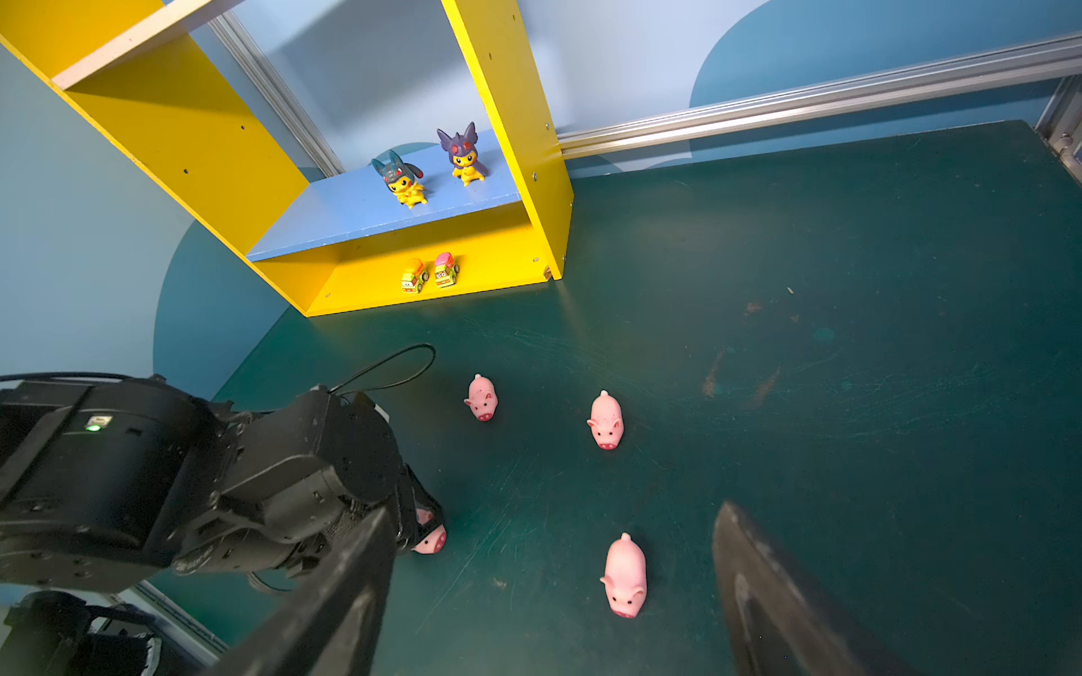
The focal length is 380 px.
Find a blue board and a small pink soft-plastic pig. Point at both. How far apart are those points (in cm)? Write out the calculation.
Blue board: pixel (347, 207), depth ≈ 60.9 cm
Small pink soft-plastic pig: pixel (625, 564), depth ≈ 29.4 cm
Gap across the image ≈ 51.0 cm
Depth gap = 60.9 - 29.4 = 31.5 cm
Total distance = √(gap across the image² + depth gap²) = √(51.0² + 31.5²) = 59.9 cm
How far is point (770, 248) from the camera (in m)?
0.467
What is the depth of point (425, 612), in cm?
34.3
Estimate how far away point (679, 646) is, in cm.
27.5
